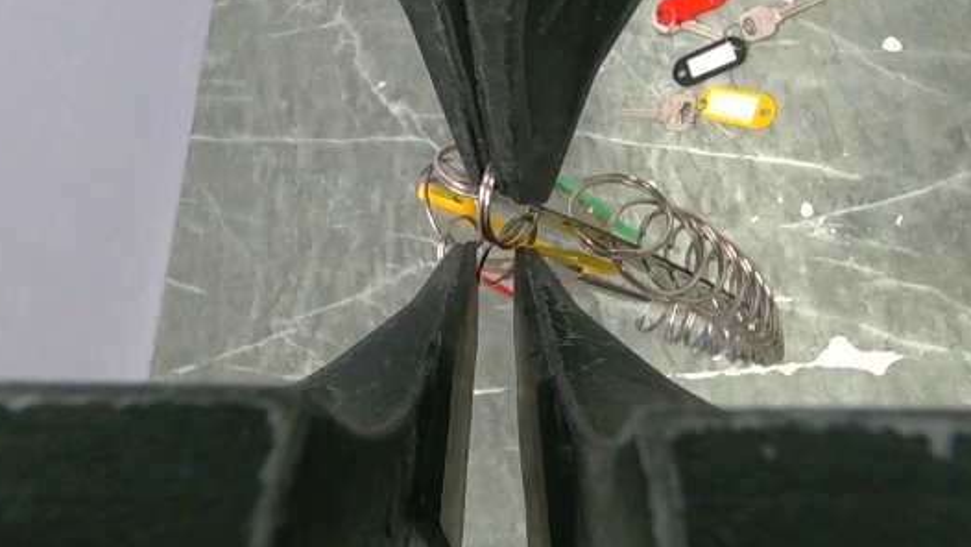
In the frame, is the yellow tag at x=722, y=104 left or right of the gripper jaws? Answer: right
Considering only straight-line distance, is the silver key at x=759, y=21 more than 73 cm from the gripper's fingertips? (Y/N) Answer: N
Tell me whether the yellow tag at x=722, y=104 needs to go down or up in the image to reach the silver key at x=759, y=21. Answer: up
